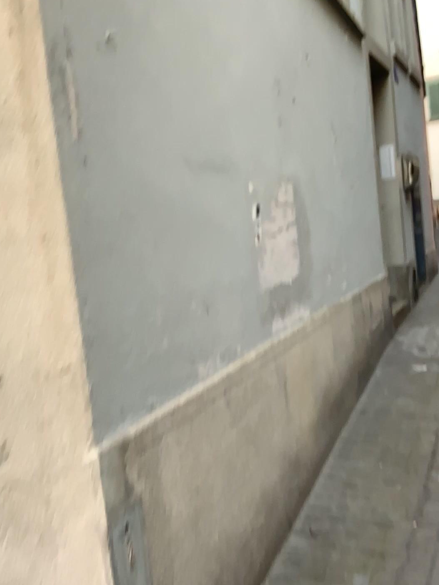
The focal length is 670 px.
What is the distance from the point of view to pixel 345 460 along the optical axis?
3262 millimetres

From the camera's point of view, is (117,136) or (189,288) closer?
(117,136)

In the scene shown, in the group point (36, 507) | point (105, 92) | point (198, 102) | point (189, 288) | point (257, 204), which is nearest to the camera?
point (36, 507)

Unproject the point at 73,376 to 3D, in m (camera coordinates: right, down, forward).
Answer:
(-0.31, 0.18, 1.41)

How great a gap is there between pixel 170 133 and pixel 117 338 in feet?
2.25

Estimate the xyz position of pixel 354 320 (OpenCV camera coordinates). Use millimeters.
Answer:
(842, 172, 4167)

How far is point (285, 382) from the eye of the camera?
2816mm

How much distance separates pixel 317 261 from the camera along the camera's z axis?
344 cm

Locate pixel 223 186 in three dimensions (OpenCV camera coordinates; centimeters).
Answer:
(1, -37, 234)

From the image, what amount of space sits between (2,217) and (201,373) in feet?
3.21

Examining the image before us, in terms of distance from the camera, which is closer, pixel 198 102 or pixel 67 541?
pixel 67 541

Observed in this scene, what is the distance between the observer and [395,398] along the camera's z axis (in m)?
4.11

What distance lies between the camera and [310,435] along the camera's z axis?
10.2 ft

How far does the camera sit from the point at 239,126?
253 centimetres

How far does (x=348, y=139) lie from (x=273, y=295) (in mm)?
2096

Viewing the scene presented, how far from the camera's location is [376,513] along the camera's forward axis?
9.00ft

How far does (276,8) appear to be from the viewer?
122 inches

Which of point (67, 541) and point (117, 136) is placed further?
point (117, 136)

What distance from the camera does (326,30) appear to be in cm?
408

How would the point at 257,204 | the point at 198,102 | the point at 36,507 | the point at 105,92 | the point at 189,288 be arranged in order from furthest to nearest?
the point at 257,204
the point at 198,102
the point at 189,288
the point at 105,92
the point at 36,507

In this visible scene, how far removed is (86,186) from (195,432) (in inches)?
32.0

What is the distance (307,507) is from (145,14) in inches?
79.8

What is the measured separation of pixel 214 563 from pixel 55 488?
0.85m
